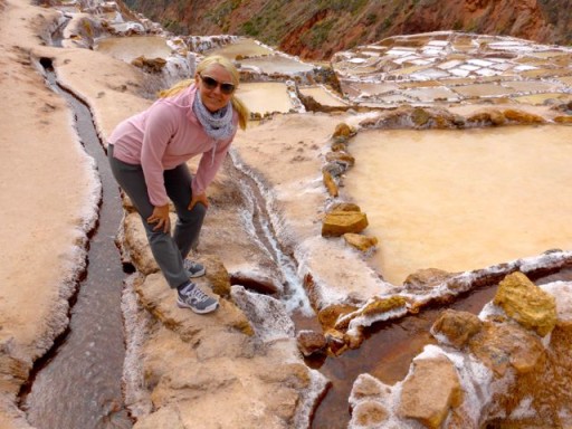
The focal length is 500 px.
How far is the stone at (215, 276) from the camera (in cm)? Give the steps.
Opposite edges: (209, 254), (221, 297)
Real span ≈ 30.2 cm
Span in the image = √((221 − 209)² + (297 − 254)²) = 45 px
Distance from the camera = focal length × real span ÷ span in the image = 500 × 30.2 ÷ 45 = 335.6 cm
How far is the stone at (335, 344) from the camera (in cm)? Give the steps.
Opposite edges: (331, 328), (336, 356)
Real span ≈ 18.2 cm
Span in the image = √((336 − 331)² + (356 − 328)²) = 28 px
Distance from the camera = focal length × real span ÷ span in the image = 500 × 18.2 ÷ 28 = 325.0 cm
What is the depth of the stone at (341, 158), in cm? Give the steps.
Opposite edges: (326, 154), (354, 160)
Real span ≈ 35.2 cm
Span in the image = √((354 − 326)² + (160 − 154)²) = 29 px
Distance from the camera = focal length × real span ÷ span in the image = 500 × 35.2 ÷ 29 = 606.9 cm
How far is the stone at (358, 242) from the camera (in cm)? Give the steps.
Opposite edges: (342, 236), (377, 243)
Real span ≈ 31.1 cm
Span in the image = √((377 − 342)² + (243 − 236)²) = 36 px
Distance from the camera = focal length × real span ÷ span in the image = 500 × 31.1 ÷ 36 = 431.9 cm
